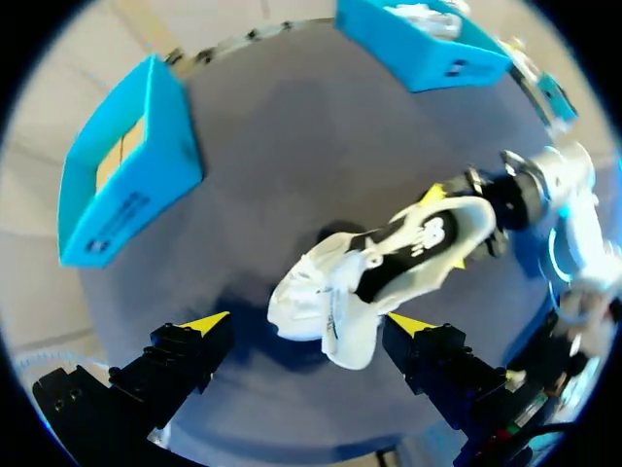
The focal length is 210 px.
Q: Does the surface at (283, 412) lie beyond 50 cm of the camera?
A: No.
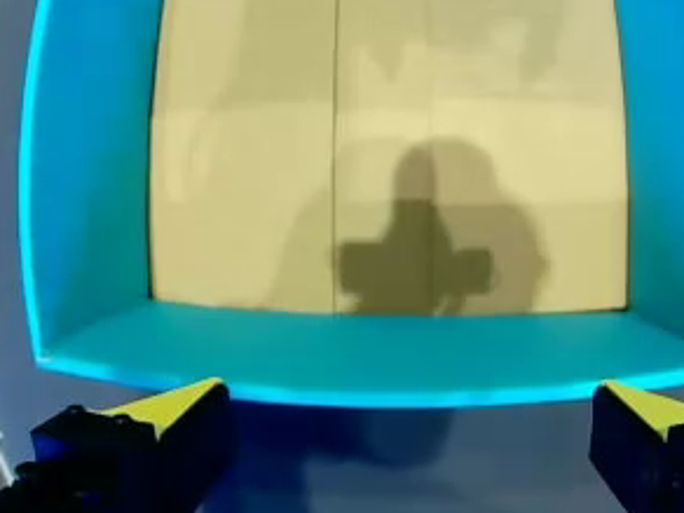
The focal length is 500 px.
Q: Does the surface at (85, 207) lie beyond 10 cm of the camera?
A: Yes.
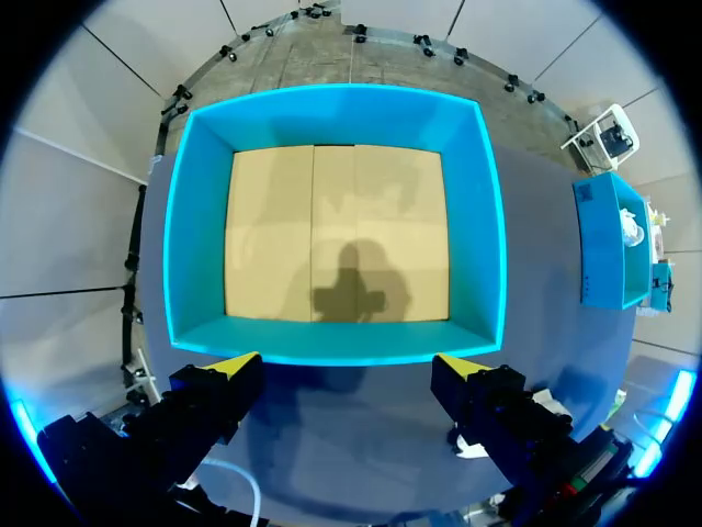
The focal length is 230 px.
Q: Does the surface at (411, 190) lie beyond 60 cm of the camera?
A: No.
